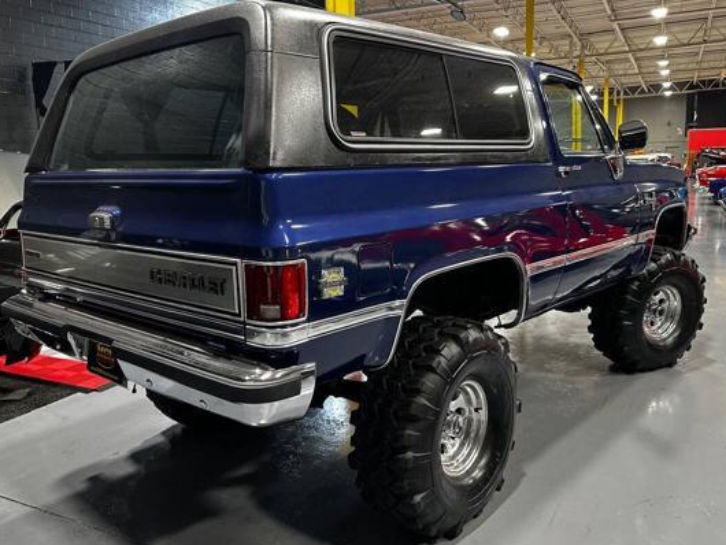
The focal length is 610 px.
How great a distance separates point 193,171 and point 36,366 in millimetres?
3602

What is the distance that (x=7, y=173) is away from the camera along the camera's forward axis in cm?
519

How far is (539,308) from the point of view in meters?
3.13

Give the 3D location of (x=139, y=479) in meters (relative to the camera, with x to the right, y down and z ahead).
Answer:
(-1.13, 1.04, 3.08)

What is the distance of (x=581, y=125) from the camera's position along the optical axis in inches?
141

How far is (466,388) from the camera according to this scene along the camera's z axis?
8.78 ft

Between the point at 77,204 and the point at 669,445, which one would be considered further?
the point at 669,445

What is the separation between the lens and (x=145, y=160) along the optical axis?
2.47 m

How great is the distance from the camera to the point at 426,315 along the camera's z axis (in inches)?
106

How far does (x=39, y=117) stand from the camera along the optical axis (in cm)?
812

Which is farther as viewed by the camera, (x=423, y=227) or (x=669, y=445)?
(x=669, y=445)

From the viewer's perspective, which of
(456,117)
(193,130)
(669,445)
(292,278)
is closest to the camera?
(292,278)

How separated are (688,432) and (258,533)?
2418mm

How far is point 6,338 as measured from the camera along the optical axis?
3.89 meters

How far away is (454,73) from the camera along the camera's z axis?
275 centimetres

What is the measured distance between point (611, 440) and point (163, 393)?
2460 mm

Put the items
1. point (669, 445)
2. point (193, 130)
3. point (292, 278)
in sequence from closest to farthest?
point (292, 278), point (193, 130), point (669, 445)

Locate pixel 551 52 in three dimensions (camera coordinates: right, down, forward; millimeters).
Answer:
(7633, -8908, 24416)

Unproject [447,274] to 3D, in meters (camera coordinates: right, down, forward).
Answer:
(0.39, 0.01, 2.80)

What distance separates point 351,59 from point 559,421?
2.48m

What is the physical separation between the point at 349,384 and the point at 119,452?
1601 mm

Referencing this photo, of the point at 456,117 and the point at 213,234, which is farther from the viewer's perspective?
the point at 456,117

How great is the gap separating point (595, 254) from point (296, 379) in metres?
2.22
